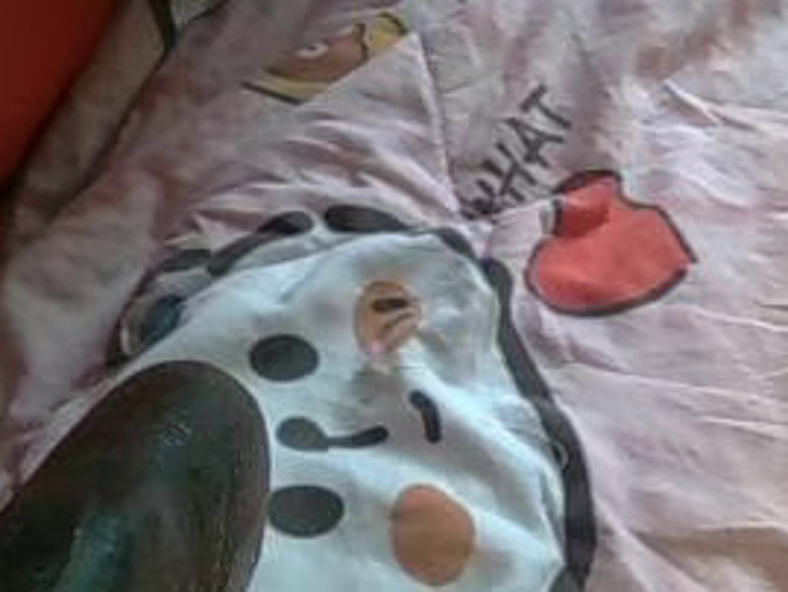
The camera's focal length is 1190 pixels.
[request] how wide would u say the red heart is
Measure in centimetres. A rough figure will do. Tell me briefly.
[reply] Measured across, the red heart comes to 5 cm.
